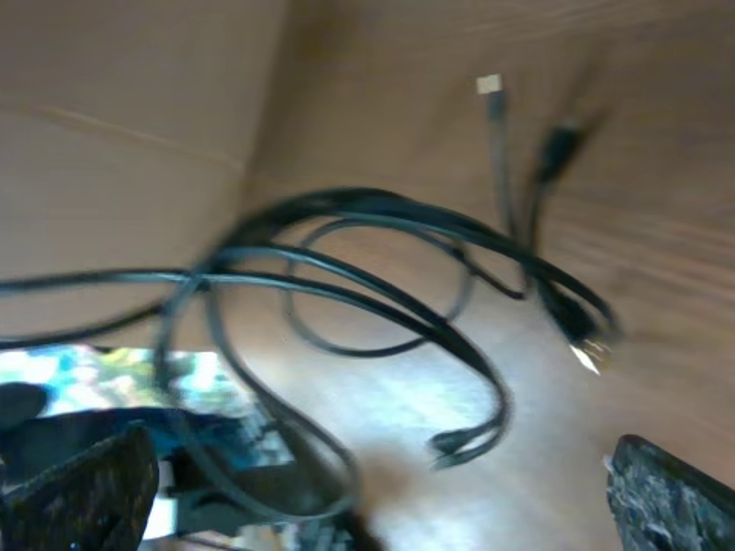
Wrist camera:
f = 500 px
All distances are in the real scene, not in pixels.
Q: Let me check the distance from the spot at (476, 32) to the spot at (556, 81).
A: Estimated: 13.1 cm.
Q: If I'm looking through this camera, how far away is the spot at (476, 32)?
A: It's 47.3 cm away.
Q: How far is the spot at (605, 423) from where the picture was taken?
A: Roughly 30.6 cm from the viewpoint.
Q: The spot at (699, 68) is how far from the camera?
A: It's 29.0 cm away.
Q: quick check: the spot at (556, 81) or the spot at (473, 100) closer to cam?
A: the spot at (556, 81)
